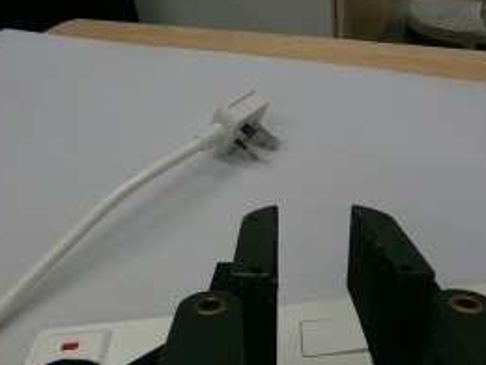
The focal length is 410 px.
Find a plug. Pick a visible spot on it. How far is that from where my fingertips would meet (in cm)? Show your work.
Where the fingertips would meet: pixel (311, 244), depth ~ 11.2 cm
Plug: pixel (240, 113), depth ~ 24.1 cm
Ahead = object depth - fingertip depth = 24.1 - 11.2 = 12.9 cm
Right of the fingertips ~ -3.2 cm
Down from the fingertips ~ -6.8 cm
Total distance = sqrt(ahead**2 + right**2 + down**2) = sqrt(12.9**2 + (-3.2)**2 + (-6.8)**2) = 14.9 cm
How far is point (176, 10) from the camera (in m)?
1.45
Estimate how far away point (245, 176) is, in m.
0.25
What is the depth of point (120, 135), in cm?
30.2
